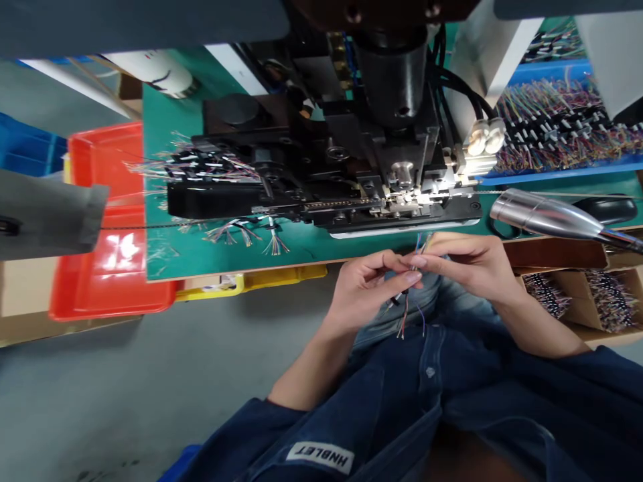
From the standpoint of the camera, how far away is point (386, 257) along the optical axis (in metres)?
0.232

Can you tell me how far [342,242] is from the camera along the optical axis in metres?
0.346

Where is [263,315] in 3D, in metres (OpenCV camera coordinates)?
(-0.259, 0.486, 1.219)

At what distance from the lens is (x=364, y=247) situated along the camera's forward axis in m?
0.333

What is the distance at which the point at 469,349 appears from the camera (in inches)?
10.33

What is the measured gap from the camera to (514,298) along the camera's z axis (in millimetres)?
168

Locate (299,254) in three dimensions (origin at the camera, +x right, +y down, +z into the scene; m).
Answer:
(-0.030, 0.028, 0.368)

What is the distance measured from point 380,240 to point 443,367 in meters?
0.267

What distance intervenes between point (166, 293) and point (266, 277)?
19.4 cm

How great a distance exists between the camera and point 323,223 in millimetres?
283

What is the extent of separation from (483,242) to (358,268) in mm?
140

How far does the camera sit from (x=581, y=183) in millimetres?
216

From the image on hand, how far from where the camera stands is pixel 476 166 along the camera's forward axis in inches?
6.23

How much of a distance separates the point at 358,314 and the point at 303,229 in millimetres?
210

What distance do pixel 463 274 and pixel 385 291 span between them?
0.082 m

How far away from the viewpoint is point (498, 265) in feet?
0.544

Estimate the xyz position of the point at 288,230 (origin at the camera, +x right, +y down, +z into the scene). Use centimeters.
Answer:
(-4.7, -2.3, 38.6)
